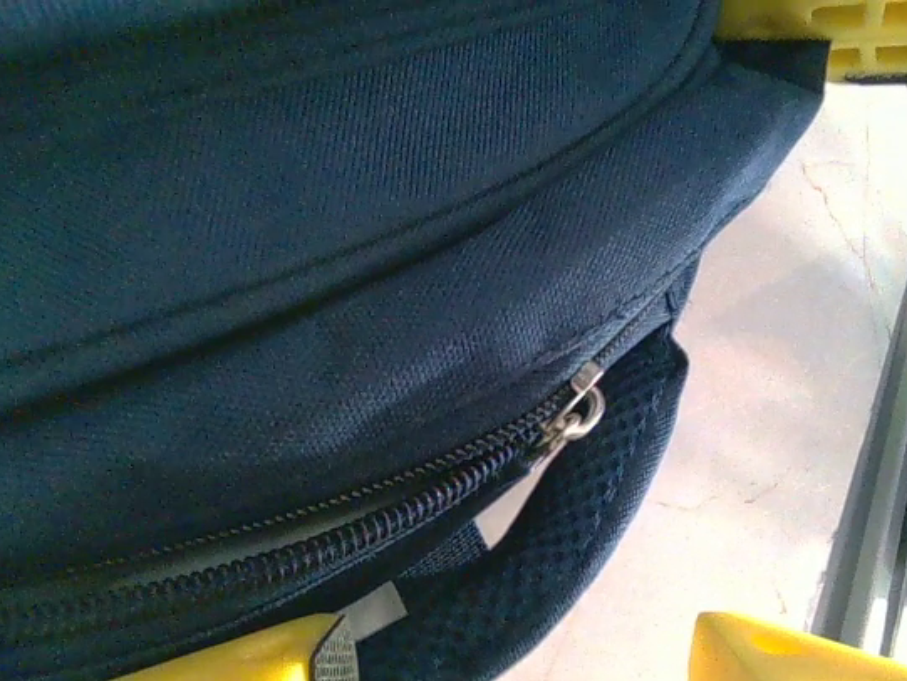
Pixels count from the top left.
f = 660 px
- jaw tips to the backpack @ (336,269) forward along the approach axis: 1.2 cm
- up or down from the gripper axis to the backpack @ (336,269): up
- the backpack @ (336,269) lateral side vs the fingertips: left
